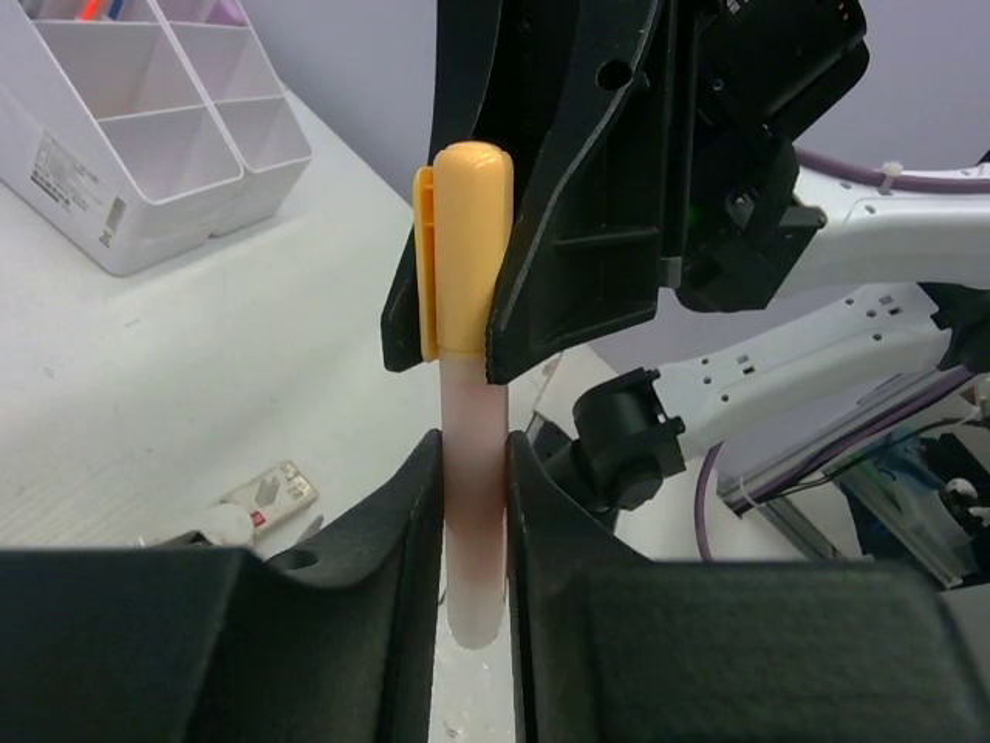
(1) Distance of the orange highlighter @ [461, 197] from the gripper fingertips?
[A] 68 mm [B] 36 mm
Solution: A
